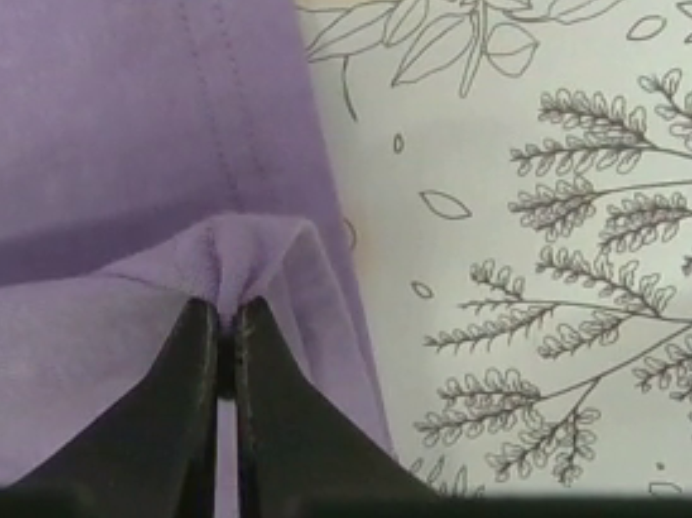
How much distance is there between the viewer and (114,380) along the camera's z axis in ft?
0.643

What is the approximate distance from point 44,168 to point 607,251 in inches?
4.24

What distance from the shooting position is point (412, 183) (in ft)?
0.616

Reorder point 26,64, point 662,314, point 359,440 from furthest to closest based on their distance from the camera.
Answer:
point 662,314 > point 26,64 > point 359,440

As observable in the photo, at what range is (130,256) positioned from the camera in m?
0.189

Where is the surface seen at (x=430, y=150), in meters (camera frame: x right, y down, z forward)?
(0.015, -0.020, 0.185)

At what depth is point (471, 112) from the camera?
0.183 m

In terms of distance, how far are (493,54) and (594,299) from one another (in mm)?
52

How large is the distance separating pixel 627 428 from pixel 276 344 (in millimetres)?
108

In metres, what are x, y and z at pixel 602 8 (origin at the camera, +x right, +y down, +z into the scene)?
(0.045, -0.044, 0.177)

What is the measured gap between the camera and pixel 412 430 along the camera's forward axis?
0.207 m

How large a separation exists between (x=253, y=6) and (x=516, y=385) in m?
0.090

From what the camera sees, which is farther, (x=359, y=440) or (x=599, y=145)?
(x=599, y=145)

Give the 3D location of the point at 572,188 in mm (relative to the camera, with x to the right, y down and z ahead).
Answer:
(41, -13, 189)

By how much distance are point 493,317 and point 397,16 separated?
61 mm

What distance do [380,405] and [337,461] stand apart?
0.116 metres

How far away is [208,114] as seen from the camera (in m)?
0.181

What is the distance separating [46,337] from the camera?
0.634 feet

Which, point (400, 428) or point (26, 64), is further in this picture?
point (400, 428)

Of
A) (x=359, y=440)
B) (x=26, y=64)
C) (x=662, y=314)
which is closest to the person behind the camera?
(x=359, y=440)

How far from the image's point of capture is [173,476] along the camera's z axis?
83 mm

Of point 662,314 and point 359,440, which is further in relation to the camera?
point 662,314

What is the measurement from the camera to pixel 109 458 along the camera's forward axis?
3.40 inches
